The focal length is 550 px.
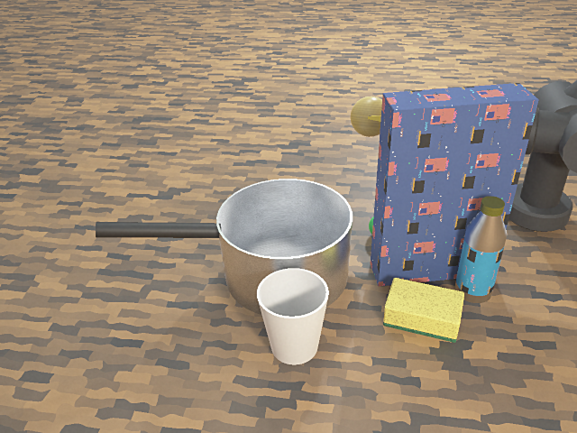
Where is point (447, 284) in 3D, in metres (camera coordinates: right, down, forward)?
(0.245, 0.105, 0.849)

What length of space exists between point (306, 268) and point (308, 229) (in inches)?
7.67

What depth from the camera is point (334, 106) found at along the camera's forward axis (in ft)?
4.52

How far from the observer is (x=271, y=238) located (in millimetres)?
949

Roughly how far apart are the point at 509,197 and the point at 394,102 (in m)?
0.23

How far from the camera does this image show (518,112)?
69.8 centimetres

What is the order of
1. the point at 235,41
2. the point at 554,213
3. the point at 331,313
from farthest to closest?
the point at 235,41 → the point at 554,213 → the point at 331,313

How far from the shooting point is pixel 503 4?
6.757 feet

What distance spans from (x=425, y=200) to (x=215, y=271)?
34.9 cm

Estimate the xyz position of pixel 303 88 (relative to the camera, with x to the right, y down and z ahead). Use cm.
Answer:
(4.0, -34.1, 147.5)

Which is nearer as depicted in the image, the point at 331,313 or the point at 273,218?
the point at 331,313

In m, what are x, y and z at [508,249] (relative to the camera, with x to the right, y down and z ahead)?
(0.364, 0.054, 0.913)

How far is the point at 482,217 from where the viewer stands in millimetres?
748

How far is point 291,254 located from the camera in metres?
0.91

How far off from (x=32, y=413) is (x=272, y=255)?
410 millimetres

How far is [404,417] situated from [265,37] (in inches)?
57.05

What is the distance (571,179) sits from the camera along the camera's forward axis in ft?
3.53

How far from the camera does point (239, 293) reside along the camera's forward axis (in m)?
0.81

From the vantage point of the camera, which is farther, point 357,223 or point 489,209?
point 357,223

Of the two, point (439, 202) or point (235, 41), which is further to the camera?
point (235, 41)

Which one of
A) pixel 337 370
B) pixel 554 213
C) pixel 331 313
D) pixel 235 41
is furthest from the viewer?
pixel 235 41

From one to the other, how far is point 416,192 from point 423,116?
4.46 inches

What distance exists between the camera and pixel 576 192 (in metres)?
1.04
